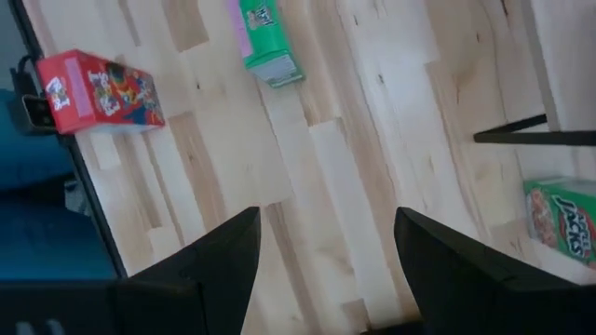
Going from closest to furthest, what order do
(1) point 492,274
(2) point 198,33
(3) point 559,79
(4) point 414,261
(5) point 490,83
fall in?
(1) point 492,274
(4) point 414,261
(3) point 559,79
(5) point 490,83
(2) point 198,33

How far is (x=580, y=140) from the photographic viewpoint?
0.648 feet

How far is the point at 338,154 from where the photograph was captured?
1.257 feet

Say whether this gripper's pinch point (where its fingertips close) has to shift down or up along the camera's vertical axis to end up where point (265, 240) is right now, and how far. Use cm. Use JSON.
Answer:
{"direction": "down", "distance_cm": 7.8}

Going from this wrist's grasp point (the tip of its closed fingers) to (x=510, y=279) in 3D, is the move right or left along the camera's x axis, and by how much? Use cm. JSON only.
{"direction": "right", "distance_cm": 3.1}

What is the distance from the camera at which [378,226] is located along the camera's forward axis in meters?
0.388

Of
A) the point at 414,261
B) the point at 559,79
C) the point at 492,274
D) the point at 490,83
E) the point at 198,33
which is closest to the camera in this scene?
the point at 492,274

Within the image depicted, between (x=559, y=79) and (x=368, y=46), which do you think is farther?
(x=368, y=46)

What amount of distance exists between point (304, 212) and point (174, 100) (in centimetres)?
22.8

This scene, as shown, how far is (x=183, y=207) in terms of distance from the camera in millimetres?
417

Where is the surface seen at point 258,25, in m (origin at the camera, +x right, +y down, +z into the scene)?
(-0.036, -0.123, 0.255)

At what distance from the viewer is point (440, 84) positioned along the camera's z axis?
35.9 centimetres

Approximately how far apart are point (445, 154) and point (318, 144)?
15.8 cm

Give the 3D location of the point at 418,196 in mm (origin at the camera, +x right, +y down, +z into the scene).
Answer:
(149, 34, 377)

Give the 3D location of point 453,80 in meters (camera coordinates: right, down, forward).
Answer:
(0.184, -0.107, 0.357)

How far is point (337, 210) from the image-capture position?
39.2cm

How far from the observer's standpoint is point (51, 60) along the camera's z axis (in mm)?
281

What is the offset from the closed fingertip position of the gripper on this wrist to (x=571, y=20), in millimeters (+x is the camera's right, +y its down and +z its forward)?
(176, -122, 96)

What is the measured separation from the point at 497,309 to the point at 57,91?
366 millimetres

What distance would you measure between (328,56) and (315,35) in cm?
3.0

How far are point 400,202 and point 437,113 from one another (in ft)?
0.385

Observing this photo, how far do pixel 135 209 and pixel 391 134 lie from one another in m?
0.367

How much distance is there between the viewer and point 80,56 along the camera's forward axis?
284 millimetres

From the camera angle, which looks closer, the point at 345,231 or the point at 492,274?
the point at 492,274

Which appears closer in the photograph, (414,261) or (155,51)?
(414,261)

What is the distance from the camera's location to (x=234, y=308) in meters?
0.076

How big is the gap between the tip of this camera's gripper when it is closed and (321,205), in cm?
28.6
